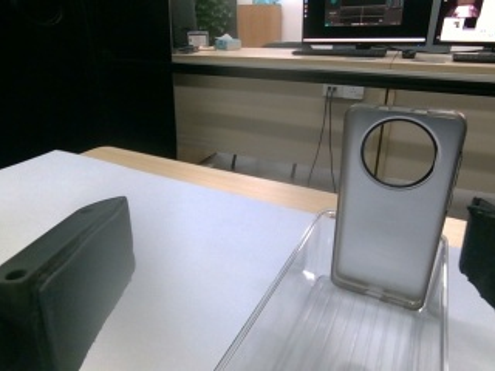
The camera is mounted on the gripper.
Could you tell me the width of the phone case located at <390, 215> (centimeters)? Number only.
7.7
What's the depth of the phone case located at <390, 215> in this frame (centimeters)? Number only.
26.1
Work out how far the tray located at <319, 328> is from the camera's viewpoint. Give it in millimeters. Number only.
266
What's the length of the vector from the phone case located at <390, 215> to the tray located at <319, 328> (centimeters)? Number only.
10.5
